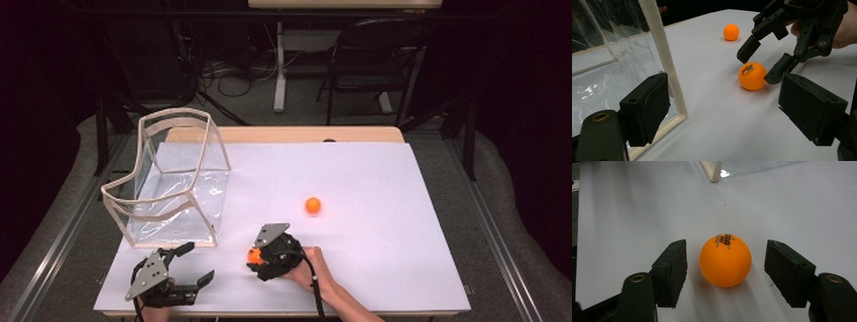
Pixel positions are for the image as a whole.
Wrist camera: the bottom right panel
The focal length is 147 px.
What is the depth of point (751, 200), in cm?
16.9
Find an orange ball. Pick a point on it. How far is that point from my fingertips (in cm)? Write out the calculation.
Where the fingertips would meet: pixel (725, 249), depth ~ 11.2 cm
Orange ball: pixel (725, 261), depth ~ 9.5 cm
Forward = object depth - fingertip depth = 9.5 - 11.2 = -1.7 cm
Right of the fingertips ~ -0.1 cm
Down from the fingertips ~ 0.7 cm
Total distance = sqrt(forward**2 + right**2 + down**2) = sqrt((-1.7)**2 + (-0.1)**2 + 0.7**2) = 1.8 cm
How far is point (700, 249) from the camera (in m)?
0.137
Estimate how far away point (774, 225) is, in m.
0.154
